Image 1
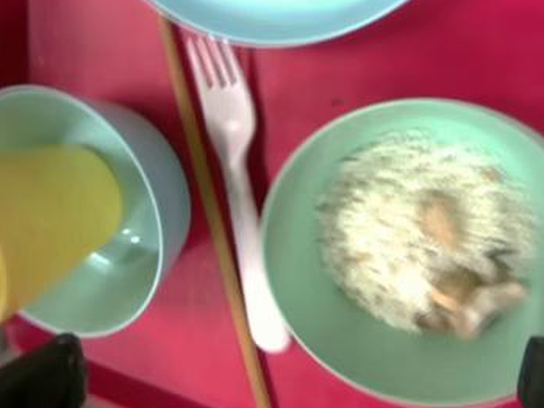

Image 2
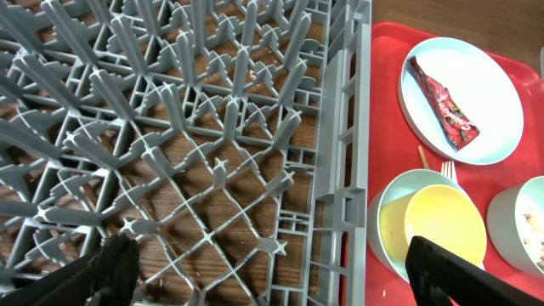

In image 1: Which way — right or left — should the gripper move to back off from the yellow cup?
Right.
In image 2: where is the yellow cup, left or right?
Right.
